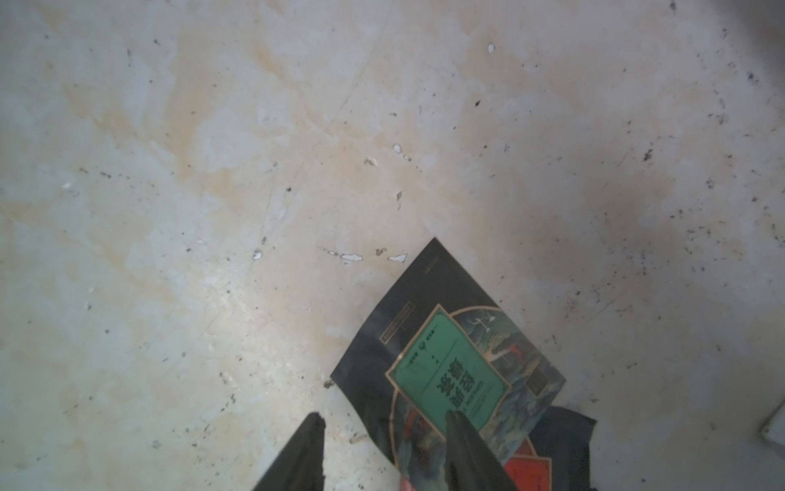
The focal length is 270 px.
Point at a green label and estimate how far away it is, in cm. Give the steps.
Location: (442, 374)
Endpoints: (413, 340), (488, 420)
Size in the image = √((488 - 413)² + (420 - 340)²) = 110 px
Physical size ≈ 4.6 cm
Distance from the camera = focal length × physical size / size in the image = 270 × 4.6 / 110 = 11.3 cm
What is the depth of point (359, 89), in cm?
12.7
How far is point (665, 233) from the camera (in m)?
0.130
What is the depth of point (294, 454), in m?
0.073
